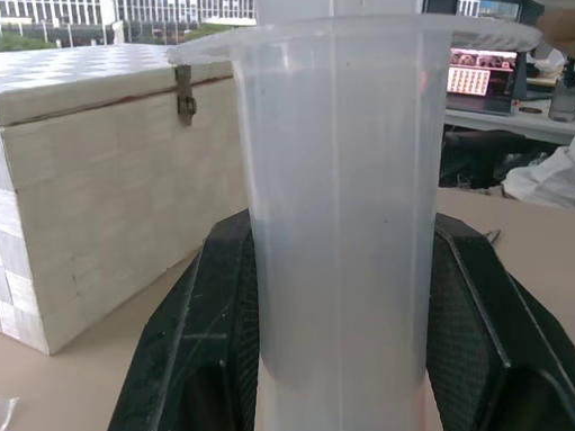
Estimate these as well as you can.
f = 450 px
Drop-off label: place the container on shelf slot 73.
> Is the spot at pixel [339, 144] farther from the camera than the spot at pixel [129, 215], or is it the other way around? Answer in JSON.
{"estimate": "spot at pixel [129, 215]"}
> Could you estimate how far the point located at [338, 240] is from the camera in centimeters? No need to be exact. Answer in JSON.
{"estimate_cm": 7}
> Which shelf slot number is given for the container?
The container should go on shelf slot 73.
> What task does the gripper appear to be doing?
It appears to be grasping or handling a translucent plastic container.
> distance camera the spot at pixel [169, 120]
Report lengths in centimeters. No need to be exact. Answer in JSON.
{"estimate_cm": 32}
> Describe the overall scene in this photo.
A translucent plastic container stands between two dark gripper fingers above a tan surface. A pale box with a metal latch sits to the left, and a lit screen and some clutter are on a desk in the background. A building can be seen in the distance.
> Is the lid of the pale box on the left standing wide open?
No, the lid of the pale box is closed.
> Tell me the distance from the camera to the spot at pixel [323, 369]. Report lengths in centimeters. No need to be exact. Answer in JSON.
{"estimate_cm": 8}
